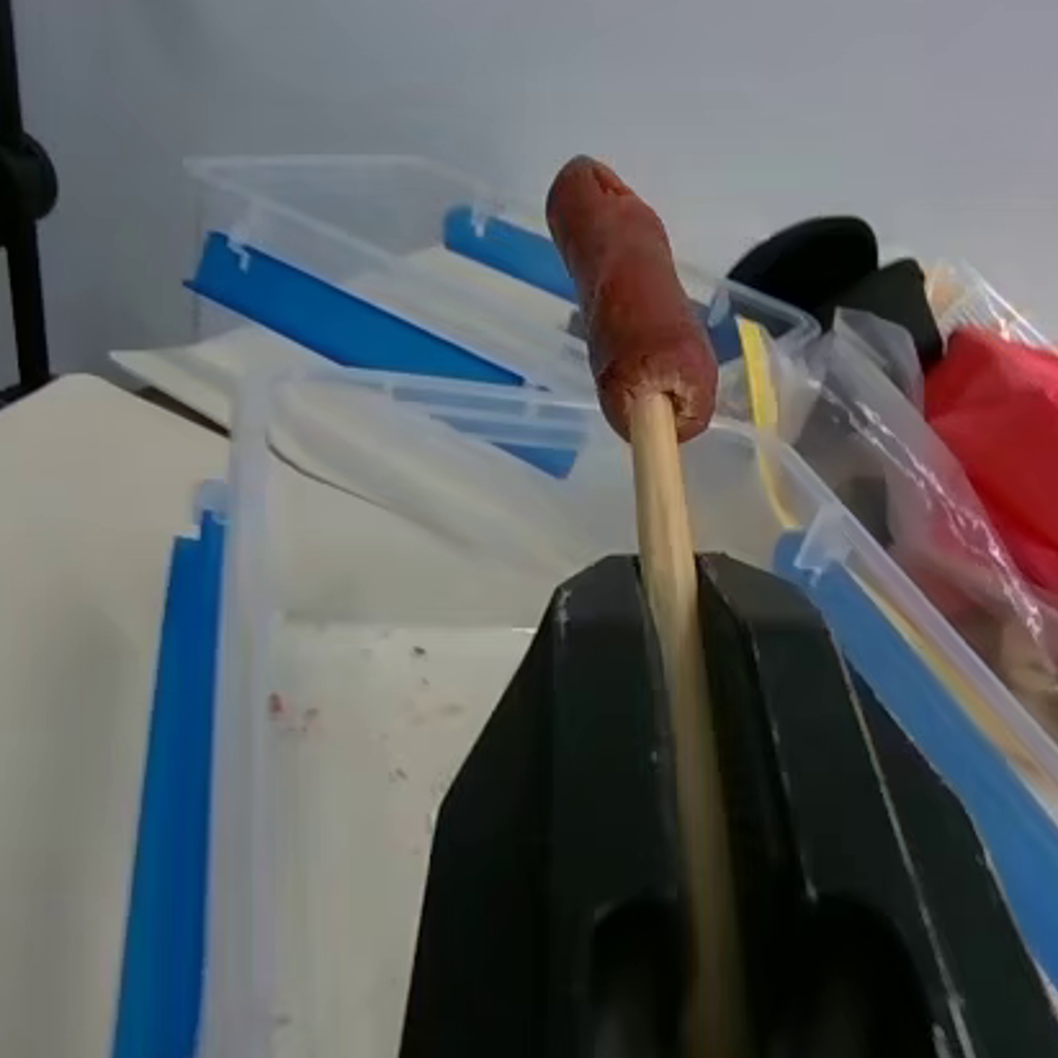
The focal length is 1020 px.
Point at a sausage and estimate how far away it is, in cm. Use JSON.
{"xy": [649, 343], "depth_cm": 12.0}
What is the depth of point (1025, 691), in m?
0.286
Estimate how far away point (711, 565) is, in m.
0.091
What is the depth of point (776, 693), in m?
0.069
